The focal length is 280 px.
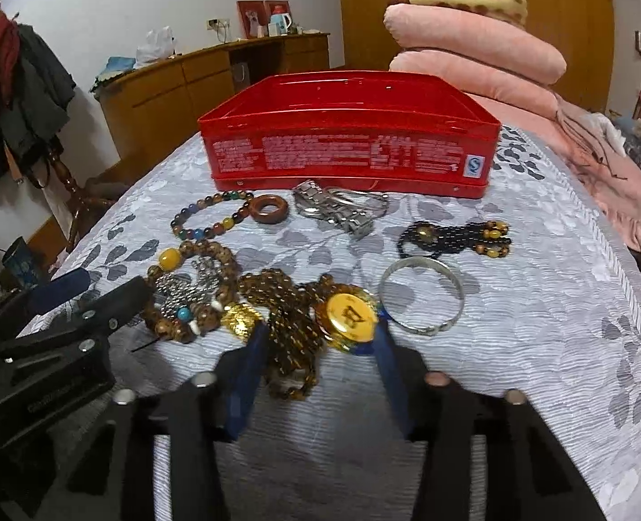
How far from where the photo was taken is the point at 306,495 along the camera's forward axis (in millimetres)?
79

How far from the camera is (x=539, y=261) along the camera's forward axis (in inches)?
5.98

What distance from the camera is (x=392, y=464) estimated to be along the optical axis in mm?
86

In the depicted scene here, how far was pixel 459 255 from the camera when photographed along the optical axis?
0.532 ft

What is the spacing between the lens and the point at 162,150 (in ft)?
4.349

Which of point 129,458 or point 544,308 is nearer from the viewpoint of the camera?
point 129,458

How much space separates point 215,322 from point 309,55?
105.91 inches

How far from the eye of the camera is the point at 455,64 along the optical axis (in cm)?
66.5

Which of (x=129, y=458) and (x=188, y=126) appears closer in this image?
(x=129, y=458)

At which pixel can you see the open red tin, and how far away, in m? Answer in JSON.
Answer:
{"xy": [347, 145], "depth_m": 0.192}

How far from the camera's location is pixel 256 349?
9.8 centimetres

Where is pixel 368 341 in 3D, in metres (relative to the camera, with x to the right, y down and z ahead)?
(0.022, 0.037, 0.122)

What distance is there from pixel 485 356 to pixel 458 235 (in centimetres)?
8.0

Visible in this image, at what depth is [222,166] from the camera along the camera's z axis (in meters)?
0.217

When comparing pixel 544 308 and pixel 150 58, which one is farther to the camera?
pixel 150 58

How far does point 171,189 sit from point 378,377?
0.856 feet

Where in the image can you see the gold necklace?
[293, 326]

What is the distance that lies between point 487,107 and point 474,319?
2.699 ft

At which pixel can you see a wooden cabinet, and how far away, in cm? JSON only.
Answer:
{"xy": [176, 87], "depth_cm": 119.9}

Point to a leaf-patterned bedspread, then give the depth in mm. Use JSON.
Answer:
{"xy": [523, 326], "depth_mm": 122}

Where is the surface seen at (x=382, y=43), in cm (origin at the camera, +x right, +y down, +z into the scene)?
(81.4, -288.0, 278.1)
